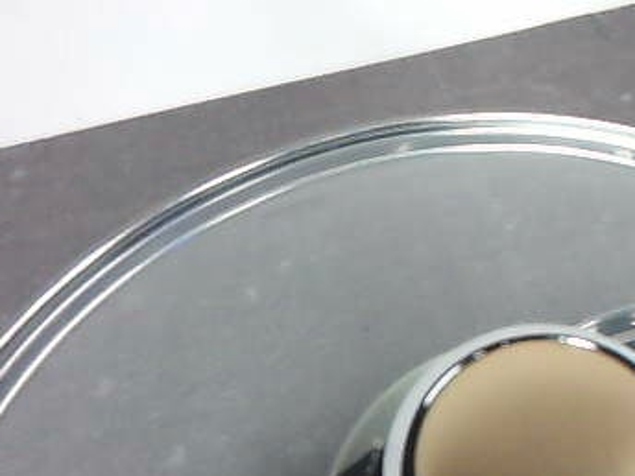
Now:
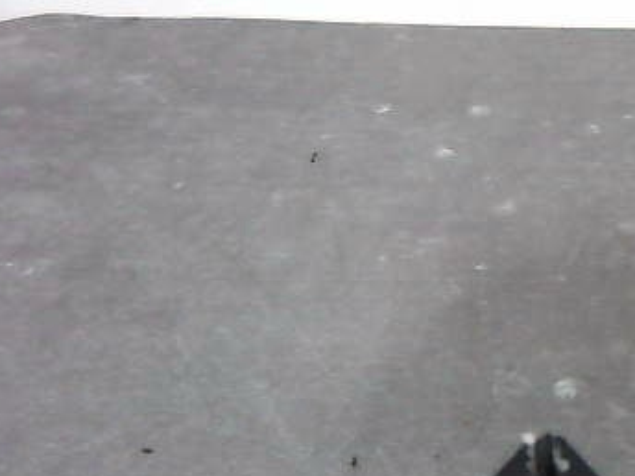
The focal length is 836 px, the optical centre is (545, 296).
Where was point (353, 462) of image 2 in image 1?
out of view
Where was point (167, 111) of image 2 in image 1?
out of view
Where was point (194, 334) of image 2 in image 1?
out of view
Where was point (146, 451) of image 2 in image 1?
out of view
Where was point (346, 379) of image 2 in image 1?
out of view
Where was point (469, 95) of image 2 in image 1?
hidden
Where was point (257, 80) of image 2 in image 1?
out of view
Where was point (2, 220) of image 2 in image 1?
out of view
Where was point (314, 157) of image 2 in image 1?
out of view
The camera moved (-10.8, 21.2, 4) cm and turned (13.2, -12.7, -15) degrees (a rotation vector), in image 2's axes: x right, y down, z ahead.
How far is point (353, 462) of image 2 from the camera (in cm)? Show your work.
Same point in image 1: out of view, so can't triangulate
Depth by eye ≈ 29.3 cm
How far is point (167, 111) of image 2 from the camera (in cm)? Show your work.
Same point in image 1: out of view, so can't triangulate
Depth by eye ≈ 55.4 cm
